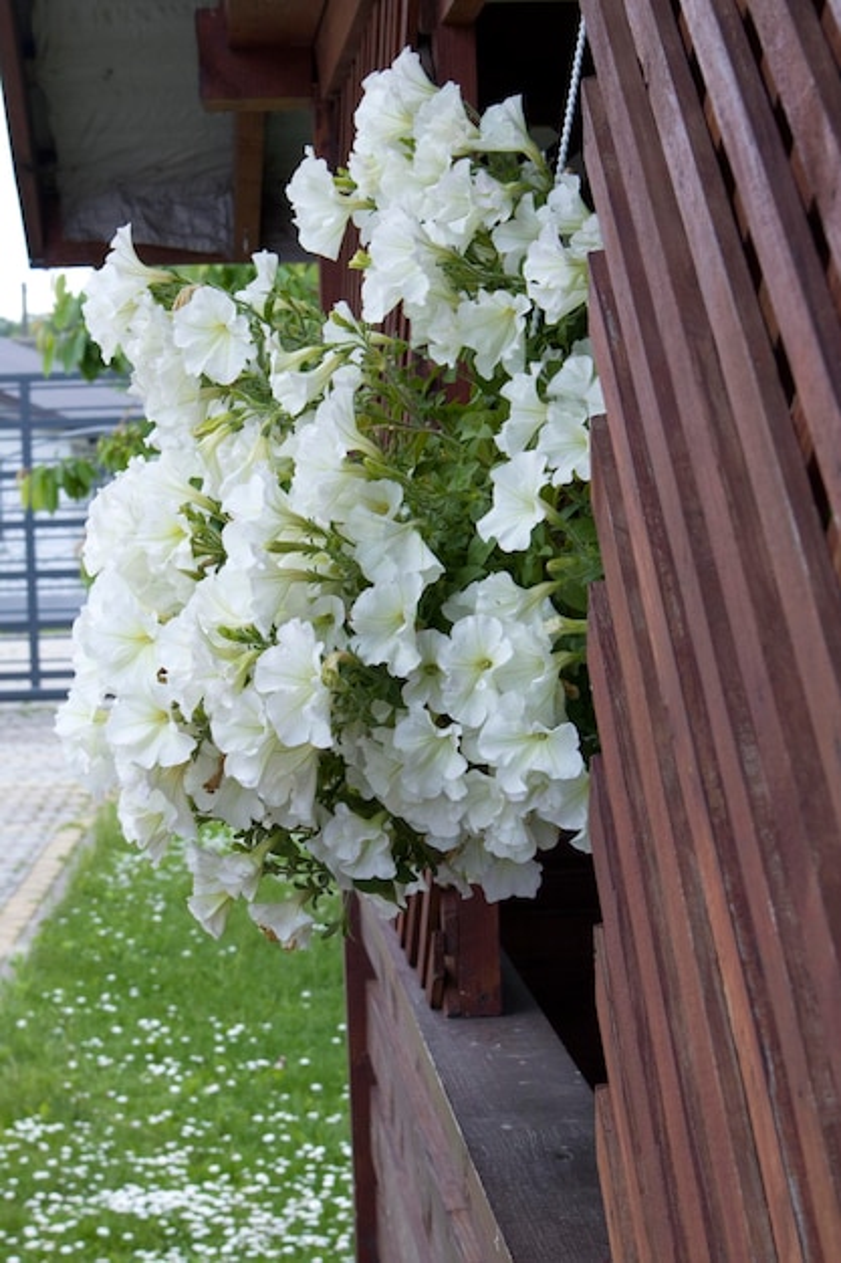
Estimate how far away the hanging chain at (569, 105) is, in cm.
159.4
